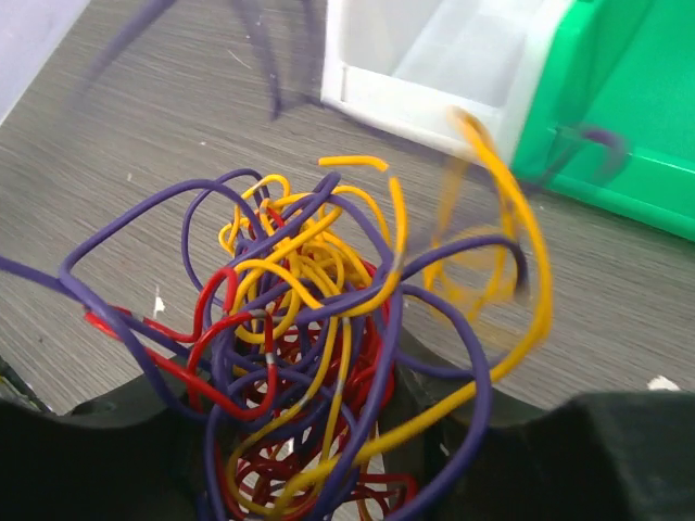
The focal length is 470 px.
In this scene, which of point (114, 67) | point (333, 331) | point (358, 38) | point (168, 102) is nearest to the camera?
point (333, 331)

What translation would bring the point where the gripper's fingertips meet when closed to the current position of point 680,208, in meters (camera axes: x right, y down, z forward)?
(0.146, -0.041, 0.048)

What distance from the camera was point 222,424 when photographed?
0.088m

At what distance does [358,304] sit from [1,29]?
24.53 inches

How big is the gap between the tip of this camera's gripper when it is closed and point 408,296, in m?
0.115

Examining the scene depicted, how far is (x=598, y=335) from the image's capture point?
0.220 meters

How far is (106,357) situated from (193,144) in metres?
0.168

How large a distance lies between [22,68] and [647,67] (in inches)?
22.70

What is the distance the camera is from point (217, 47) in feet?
1.276

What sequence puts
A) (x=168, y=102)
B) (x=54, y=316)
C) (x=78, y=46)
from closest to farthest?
(x=54, y=316), (x=168, y=102), (x=78, y=46)

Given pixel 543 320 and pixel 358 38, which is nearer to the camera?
pixel 543 320

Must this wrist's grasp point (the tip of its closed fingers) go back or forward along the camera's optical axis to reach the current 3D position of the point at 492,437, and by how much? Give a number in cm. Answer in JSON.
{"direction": "back", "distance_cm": 10.4}

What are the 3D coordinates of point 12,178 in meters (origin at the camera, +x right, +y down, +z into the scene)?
(-0.315, -0.077, 0.420)

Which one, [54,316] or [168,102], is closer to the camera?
[54,316]

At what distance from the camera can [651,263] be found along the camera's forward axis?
22.4cm

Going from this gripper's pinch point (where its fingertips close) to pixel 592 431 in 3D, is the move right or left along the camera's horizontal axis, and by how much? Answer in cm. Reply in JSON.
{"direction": "right", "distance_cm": 2.9}

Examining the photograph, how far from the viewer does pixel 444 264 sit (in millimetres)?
256

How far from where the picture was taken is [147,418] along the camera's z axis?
0.211 ft

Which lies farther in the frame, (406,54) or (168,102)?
(168,102)

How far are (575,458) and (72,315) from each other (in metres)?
0.369

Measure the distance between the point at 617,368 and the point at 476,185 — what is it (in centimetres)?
11.5

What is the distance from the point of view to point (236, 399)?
0.325 feet

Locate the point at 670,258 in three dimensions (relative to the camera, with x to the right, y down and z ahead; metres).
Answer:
(0.148, -0.001, 0.222)

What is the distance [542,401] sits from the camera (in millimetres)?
217

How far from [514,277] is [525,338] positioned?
33mm

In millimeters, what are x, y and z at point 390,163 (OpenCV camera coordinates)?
(26, -59, 291)

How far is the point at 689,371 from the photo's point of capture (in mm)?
204
